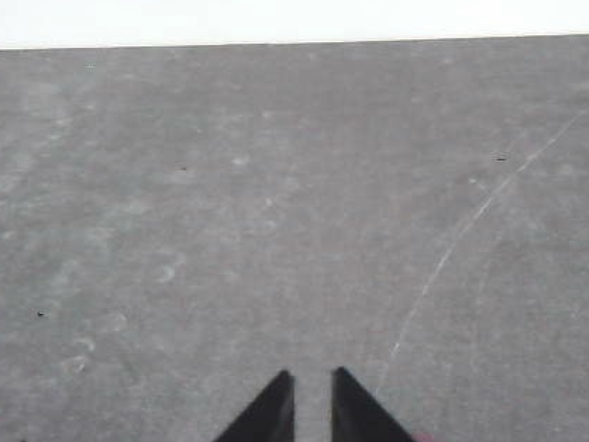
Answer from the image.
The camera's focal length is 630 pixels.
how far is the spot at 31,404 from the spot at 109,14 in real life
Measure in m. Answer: 0.499 metres.
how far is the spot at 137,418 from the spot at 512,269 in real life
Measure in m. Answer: 0.207 metres.
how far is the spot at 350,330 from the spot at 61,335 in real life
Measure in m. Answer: 0.140 metres.
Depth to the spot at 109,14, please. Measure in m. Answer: 0.671 metres.
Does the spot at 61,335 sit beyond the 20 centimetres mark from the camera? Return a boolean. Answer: True
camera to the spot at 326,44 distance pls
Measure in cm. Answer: 68.7 centimetres.
